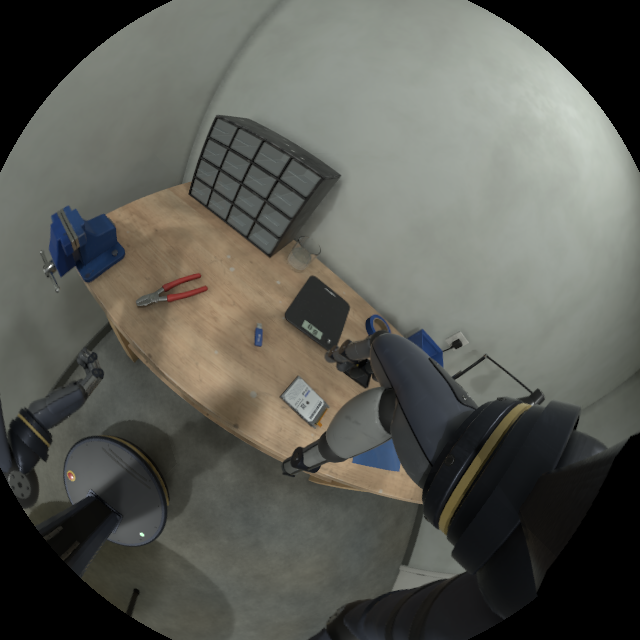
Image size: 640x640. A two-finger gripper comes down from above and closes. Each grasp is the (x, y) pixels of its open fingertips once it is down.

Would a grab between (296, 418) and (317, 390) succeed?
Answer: Yes

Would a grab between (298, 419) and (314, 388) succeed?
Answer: Yes

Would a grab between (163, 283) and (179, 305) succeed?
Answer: Yes

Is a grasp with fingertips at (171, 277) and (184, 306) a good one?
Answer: Yes

